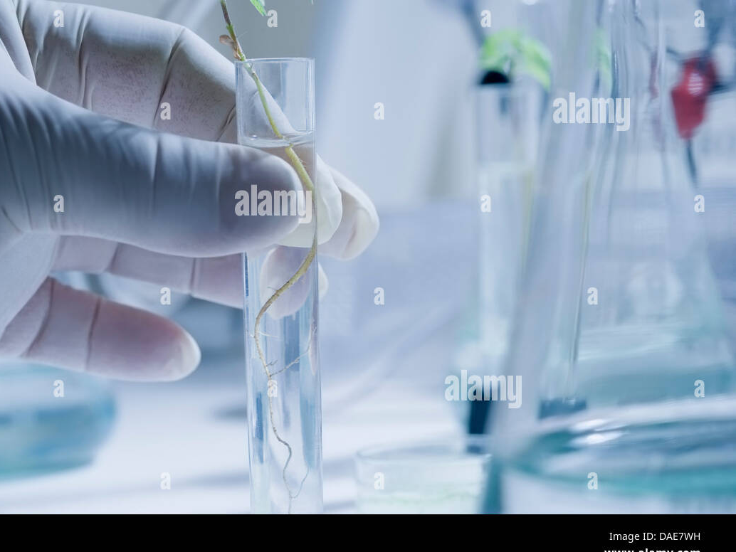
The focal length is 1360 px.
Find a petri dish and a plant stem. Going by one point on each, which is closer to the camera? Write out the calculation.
Petri dish: at (422, 476), depth ≈ 39.3 cm
Plant stem: at (307, 257), depth ≈ 35.1 cm
Depths: 35.1 < 39.3
Closer: plant stem
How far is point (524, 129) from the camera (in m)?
0.533
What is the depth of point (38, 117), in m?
0.351
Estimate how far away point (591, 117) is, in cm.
40.2
